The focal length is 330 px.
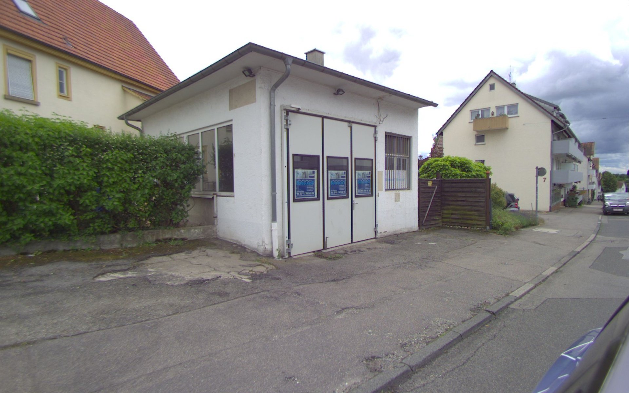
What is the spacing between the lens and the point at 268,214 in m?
7.05

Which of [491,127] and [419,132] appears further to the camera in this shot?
[491,127]

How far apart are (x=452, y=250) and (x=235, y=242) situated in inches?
213

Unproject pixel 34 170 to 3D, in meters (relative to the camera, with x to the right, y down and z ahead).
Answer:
(-5.21, -0.40, 6.16)

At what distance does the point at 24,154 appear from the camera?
20.0 ft

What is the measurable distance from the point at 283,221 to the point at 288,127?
6.66ft

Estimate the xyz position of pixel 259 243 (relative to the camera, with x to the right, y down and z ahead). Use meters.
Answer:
(-1.11, 1.07, 7.14)

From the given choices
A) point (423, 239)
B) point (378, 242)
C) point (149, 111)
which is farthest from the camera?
point (149, 111)

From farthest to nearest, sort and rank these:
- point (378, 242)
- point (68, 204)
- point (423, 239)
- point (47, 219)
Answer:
point (423, 239) > point (378, 242) > point (68, 204) > point (47, 219)

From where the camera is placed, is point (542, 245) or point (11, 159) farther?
point (542, 245)

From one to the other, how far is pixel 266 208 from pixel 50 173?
14.2ft

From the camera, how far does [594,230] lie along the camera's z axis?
45.0 feet

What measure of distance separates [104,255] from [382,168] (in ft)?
24.5

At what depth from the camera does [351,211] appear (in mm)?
8831

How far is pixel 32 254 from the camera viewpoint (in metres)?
6.28

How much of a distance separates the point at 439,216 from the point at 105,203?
11.1 meters

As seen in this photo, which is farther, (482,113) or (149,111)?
(482,113)

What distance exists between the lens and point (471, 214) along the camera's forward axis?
12434 mm

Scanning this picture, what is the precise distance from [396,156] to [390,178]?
83 centimetres

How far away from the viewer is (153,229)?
7.60 metres

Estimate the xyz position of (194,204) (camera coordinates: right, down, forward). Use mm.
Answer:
(-3386, 338, 9478)

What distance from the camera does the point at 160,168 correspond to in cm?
739

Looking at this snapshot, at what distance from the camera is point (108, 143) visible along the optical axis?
23.2ft
